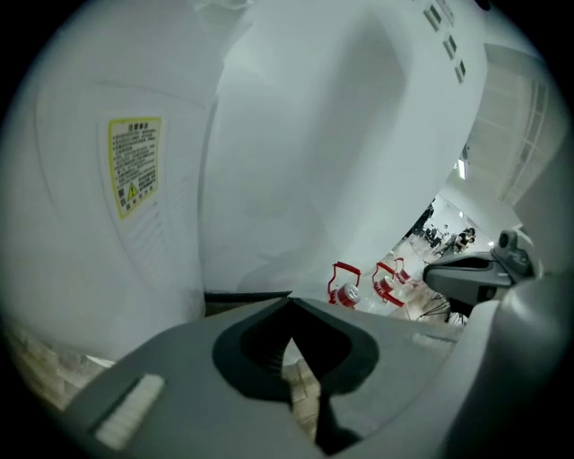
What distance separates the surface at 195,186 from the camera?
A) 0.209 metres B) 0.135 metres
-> A) 0.209 metres
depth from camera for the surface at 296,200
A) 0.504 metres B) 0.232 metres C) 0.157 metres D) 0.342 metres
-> D) 0.342 metres
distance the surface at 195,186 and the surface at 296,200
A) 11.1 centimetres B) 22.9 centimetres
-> B) 22.9 centimetres
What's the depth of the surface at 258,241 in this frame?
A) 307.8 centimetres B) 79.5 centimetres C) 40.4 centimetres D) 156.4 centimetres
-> C) 40.4 centimetres
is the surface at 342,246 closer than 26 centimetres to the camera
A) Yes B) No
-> B) No
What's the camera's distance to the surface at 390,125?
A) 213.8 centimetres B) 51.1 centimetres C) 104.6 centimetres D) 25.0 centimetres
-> D) 25.0 centimetres
